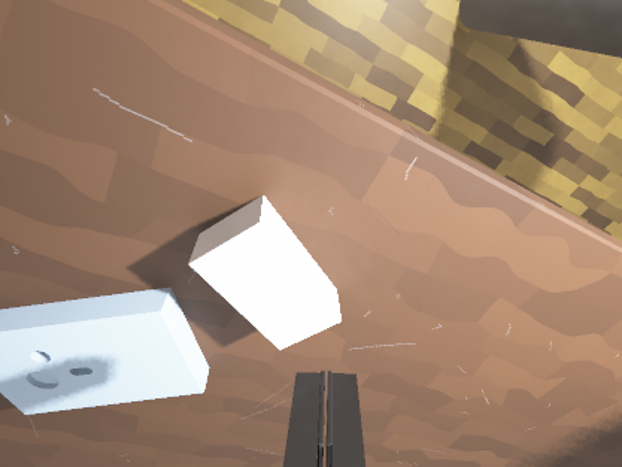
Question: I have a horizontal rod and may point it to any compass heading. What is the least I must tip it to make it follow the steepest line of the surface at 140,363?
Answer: 0 degrees

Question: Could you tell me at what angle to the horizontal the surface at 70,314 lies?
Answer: 90 degrees

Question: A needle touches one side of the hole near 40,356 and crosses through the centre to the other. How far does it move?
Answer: 1 cm

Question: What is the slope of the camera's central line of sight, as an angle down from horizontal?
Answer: 58 degrees

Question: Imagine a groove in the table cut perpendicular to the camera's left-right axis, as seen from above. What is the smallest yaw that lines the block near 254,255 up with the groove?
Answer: 27 degrees

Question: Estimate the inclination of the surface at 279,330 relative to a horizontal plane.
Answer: 0 degrees

